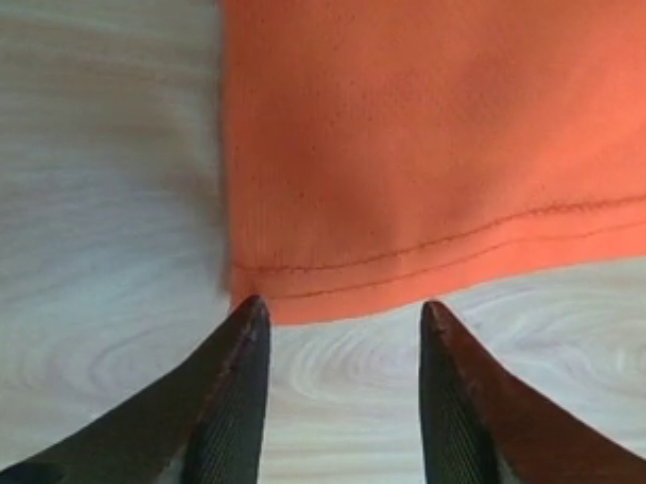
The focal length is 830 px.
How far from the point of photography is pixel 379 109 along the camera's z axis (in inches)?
5.41

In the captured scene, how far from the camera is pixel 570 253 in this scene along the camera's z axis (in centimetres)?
18.4

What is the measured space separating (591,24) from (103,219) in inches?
3.48

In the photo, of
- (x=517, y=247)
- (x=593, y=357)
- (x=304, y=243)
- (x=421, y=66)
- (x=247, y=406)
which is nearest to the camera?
(x=247, y=406)

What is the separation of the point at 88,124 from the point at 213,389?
1.86 inches

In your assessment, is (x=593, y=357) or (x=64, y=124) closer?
(x=64, y=124)

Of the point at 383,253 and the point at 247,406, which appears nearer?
the point at 247,406

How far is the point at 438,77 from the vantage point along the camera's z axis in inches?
5.37

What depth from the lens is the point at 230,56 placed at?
0.405 feet

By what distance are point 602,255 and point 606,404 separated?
77 mm

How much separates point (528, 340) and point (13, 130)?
136 millimetres

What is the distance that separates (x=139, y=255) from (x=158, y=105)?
32 millimetres

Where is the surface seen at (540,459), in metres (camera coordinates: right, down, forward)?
(0.022, 0.022, 0.082)

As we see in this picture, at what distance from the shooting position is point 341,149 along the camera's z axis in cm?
14.1

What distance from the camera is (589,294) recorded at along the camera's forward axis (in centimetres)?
20.2

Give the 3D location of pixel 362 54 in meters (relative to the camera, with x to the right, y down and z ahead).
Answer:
(0.006, -0.030, 0.129)

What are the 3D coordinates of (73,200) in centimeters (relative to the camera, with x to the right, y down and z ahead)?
(-4.0, -0.7, 13.4)

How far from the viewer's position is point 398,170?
0.484 feet

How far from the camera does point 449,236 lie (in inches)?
6.52

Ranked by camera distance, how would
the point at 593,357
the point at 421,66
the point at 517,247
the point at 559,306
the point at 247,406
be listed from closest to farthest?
the point at 247,406
the point at 421,66
the point at 517,247
the point at 559,306
the point at 593,357

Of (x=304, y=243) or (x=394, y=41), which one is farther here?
(x=304, y=243)

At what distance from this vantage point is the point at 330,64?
0.129 metres

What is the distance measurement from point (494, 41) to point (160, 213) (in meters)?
0.063
